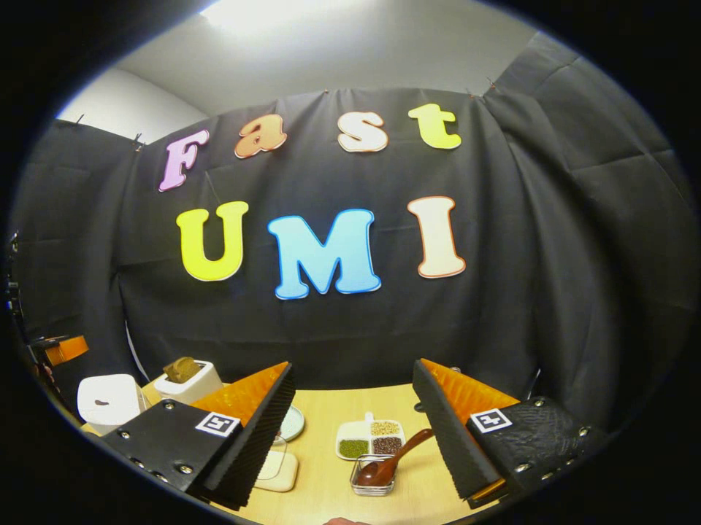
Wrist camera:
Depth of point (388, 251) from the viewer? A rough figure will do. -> Its depth is about 76 cm.
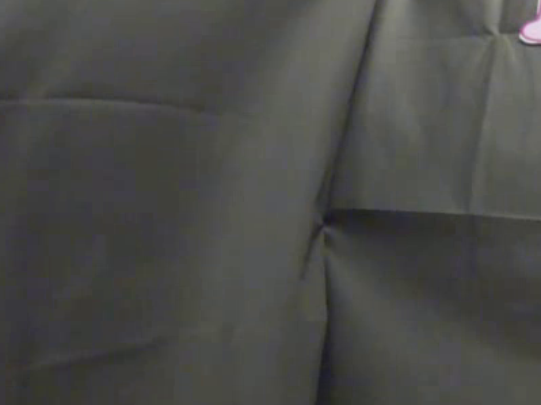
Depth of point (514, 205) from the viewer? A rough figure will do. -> Its depth is about 59 cm.
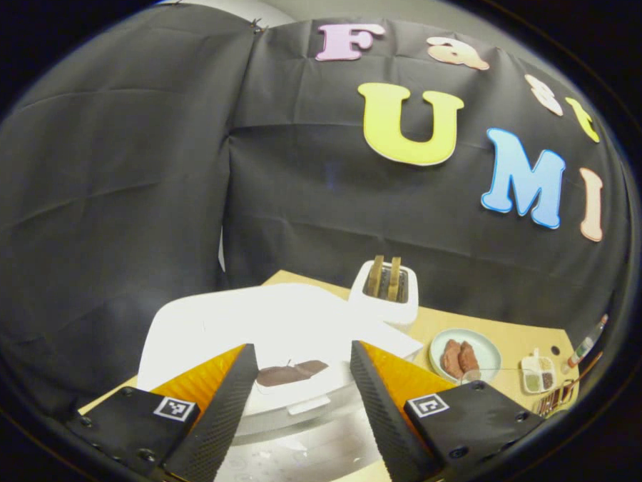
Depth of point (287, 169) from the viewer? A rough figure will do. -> Its depth is about 80 cm.
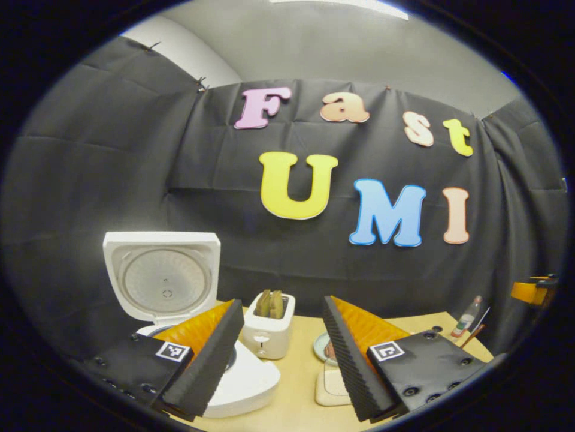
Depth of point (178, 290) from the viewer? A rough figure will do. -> Its depth is about 37 cm.
